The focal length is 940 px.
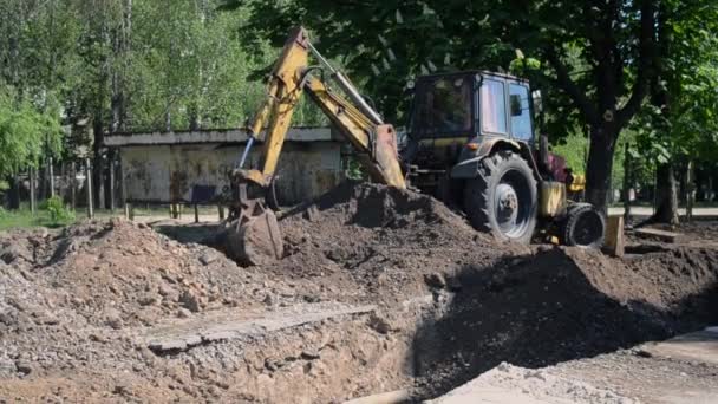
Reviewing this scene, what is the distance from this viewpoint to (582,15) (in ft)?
52.6

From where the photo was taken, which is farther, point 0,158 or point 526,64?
point 0,158

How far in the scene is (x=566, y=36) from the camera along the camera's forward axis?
16.5 m

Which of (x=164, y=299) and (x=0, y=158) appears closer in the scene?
(x=164, y=299)

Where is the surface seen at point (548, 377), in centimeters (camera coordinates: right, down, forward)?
(124, 115, 613)

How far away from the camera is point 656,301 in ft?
31.7

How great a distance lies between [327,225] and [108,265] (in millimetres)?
3208

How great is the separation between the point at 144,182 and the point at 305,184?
4.52 metres

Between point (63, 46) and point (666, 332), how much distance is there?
2765cm

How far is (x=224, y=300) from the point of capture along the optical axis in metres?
8.66

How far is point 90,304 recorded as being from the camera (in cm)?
800

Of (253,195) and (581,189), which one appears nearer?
(253,195)

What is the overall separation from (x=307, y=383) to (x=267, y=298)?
122 centimetres

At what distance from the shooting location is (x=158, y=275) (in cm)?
866

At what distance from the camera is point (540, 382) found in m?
6.05

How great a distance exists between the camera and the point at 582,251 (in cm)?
1072

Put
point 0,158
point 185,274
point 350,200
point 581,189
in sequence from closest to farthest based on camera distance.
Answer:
point 185,274 < point 350,200 < point 581,189 < point 0,158

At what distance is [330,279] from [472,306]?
154cm

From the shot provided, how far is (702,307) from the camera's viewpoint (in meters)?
9.93

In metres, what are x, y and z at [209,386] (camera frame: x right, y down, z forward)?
(-1.15, 1.42, 7.18)

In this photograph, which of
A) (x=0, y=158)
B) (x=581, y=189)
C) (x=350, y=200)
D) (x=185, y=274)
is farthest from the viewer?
(x=0, y=158)

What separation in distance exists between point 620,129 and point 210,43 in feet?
65.1

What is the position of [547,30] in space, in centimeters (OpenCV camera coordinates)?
(304, -277, 1512)
